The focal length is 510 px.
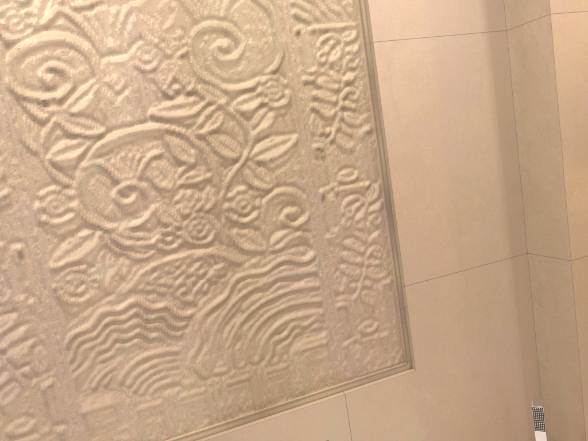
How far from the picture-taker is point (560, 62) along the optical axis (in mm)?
1300

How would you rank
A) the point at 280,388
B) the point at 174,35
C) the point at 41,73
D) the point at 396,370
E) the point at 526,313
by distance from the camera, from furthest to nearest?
1. the point at 526,313
2. the point at 396,370
3. the point at 280,388
4. the point at 174,35
5. the point at 41,73

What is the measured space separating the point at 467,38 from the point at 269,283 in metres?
0.84

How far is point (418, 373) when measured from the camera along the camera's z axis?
1404mm

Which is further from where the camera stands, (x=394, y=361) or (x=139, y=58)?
(x=394, y=361)

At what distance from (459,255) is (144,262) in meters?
0.84

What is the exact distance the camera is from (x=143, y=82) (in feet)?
3.71

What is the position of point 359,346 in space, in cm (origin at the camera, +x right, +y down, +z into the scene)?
(18, 34, 136)

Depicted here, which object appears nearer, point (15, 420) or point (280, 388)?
point (15, 420)

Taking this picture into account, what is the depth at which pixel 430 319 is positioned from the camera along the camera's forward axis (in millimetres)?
1404

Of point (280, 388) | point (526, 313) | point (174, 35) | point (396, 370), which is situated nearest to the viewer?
point (174, 35)

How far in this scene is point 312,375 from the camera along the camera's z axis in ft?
4.35

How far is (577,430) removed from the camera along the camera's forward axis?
1456 mm

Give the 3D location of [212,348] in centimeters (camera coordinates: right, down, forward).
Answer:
(-20, 31, 123)

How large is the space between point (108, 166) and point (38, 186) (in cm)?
15

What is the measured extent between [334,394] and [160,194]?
68cm

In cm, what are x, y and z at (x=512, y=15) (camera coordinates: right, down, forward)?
(60, -56, 139)

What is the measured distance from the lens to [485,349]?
58.2 inches

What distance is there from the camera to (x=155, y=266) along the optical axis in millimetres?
1166

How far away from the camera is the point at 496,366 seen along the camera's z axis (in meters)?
1.50

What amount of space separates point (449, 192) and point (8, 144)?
1.07 metres

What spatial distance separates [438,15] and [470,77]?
19 cm
